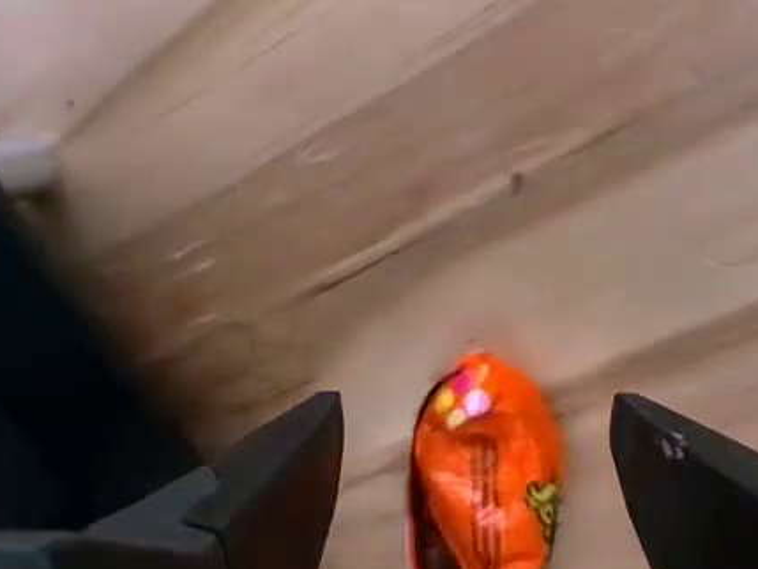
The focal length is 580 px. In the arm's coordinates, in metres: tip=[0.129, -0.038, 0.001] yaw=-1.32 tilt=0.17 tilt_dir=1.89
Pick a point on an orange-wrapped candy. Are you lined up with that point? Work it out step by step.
Orange-wrapped candy: at (488, 453)
Spot straight below the gripper: (485, 414)
Gap right in the picture: about 0.001 m
Gap up in the picture: about -0.008 m
Picture right, in the arm's axes = (cos(yaw), sin(yaw)) = (cos(-1.32), sin(-1.32)) = (0.248, -0.969)
Picture up, in the arm's axes = (-sin(yaw), cos(yaw)) = (0.969, 0.248)
Move = gap right * picture right + gap up * picture up = 0.001 * (0.248, -0.969) + (-0.008) * (0.969, 0.248) = (-0.008, -0.003) m
Goal = tip + move = (0.129, -0.038) + (-0.008, -0.003) = (0.121, -0.041) m
Distance to move = sqrt((-0.008)^2 + (-0.003)^2) = 0.009 m
Lined up (within 0.02 m)? 0.009 < 0.02, so yes
